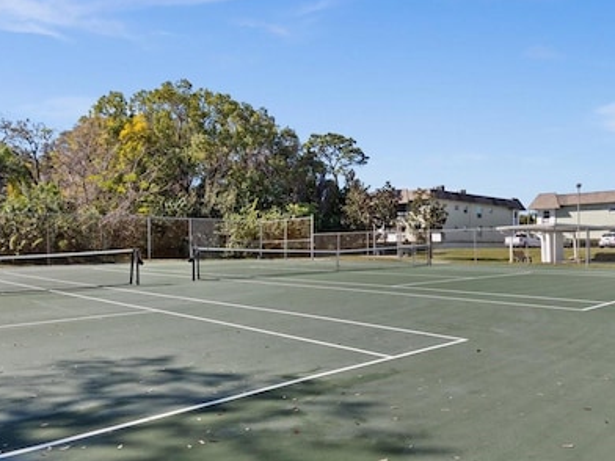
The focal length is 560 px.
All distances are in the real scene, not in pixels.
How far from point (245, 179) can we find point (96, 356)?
31.8 metres

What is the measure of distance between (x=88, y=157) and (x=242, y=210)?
10.00 m

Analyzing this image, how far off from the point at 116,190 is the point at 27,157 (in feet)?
39.1

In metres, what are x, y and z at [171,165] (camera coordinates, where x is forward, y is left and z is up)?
(38.36, 9.05, 4.33)

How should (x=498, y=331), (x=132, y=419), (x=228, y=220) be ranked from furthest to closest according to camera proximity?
(x=228, y=220), (x=498, y=331), (x=132, y=419)

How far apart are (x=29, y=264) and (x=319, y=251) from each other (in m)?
14.1

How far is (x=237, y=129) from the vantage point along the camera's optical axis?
39.8 meters

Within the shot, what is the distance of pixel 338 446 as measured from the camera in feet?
12.3

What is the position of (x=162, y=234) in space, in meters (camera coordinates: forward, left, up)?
(31.32, 7.93, -0.25)

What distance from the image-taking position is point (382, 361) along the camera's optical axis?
20.6 feet

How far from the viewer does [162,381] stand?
5511mm

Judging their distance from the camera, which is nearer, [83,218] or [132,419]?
[132,419]

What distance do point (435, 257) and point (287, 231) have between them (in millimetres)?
9202

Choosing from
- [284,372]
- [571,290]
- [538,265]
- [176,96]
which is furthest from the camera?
[176,96]

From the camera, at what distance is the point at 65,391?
5223 mm

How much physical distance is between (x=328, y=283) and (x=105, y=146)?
24.9 meters

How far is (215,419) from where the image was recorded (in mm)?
4326

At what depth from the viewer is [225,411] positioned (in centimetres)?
451

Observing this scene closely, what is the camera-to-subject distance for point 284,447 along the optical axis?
12.3ft

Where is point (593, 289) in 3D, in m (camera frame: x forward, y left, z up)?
(14.56, -7.70, -1.59)

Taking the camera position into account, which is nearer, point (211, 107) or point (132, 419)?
point (132, 419)

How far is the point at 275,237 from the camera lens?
32168 mm

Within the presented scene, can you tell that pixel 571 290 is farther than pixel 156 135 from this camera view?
No
